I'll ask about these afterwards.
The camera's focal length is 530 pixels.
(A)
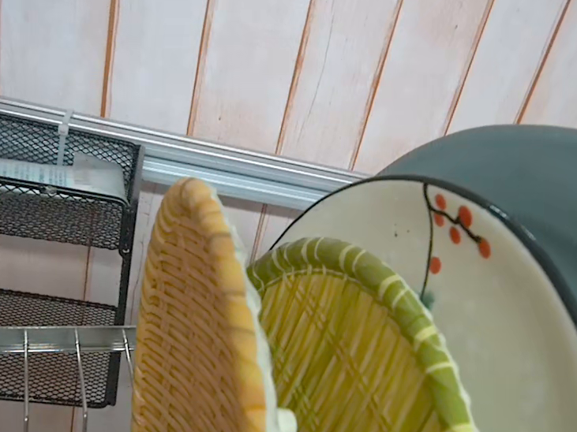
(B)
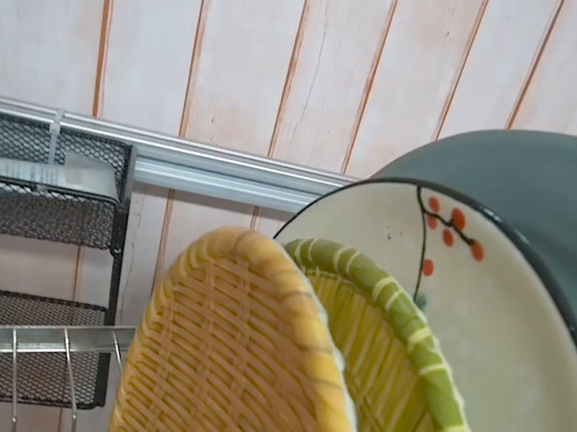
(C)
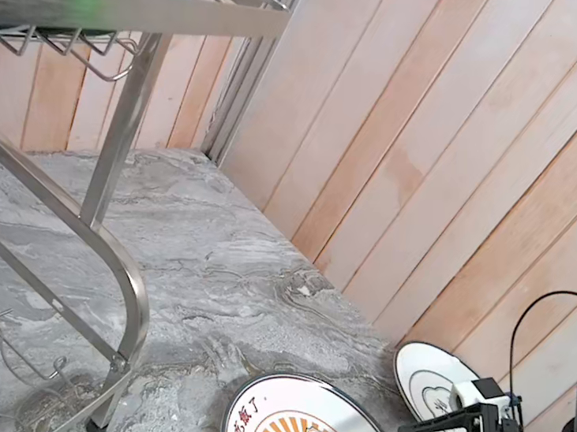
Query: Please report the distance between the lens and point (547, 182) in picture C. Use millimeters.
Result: 705 mm
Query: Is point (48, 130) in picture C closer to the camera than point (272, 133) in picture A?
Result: No
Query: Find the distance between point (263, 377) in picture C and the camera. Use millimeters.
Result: 544 mm
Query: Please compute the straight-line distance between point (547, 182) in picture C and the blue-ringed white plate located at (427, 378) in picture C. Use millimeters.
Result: 287 mm
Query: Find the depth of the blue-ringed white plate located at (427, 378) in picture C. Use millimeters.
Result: 716 mm
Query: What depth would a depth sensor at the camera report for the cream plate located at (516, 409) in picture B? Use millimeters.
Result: 129 mm
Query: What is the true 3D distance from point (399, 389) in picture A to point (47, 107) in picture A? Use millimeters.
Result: 338 mm
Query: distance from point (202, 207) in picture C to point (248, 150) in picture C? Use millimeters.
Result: 207 mm
